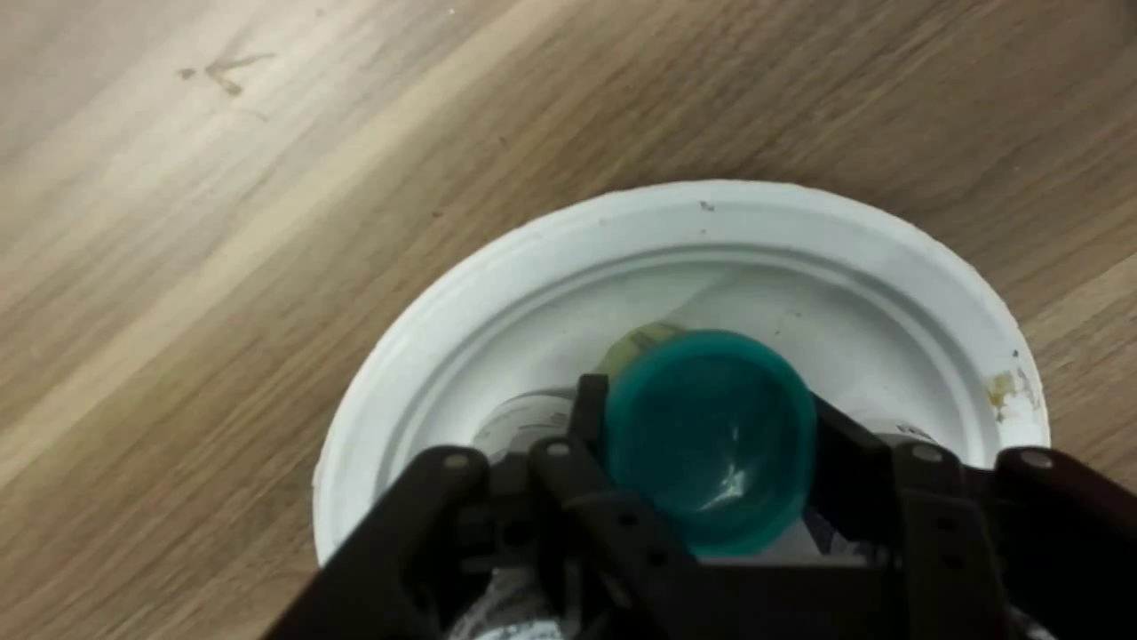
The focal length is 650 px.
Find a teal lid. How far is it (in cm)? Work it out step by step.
Pixel: (712, 414)
Endpoints: (633, 362), (800, 511)
Span in the image = √((800 − 633)² + (511 − 362)²) = 224 px
Actual span ≈ 5.0 cm
Distance = focal length × actual span / span in the image = 650 × 5.0 / 224 = 14.5 cm
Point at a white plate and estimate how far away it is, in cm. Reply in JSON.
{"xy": [779, 263], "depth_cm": 17.3}
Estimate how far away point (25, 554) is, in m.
0.210
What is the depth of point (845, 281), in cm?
17.6
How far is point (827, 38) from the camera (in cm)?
16.7
